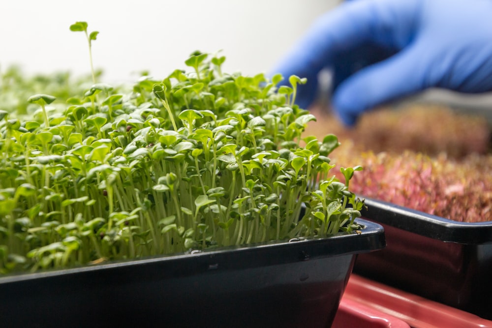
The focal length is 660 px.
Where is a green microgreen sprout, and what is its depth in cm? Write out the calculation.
Pixel: (89, 40)
Opposite edges: (80, 21), (95, 83)
Size in the image = sqrt((95 - 80)^2 + (83 - 21)^2) = 64 px
Real size: about 2.6 cm
Depth = focal length * real size / size in the image = 660 * 2.6 / 64 = 26.8 cm
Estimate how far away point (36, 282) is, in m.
0.21
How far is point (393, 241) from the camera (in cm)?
28.6
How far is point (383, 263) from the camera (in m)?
0.29
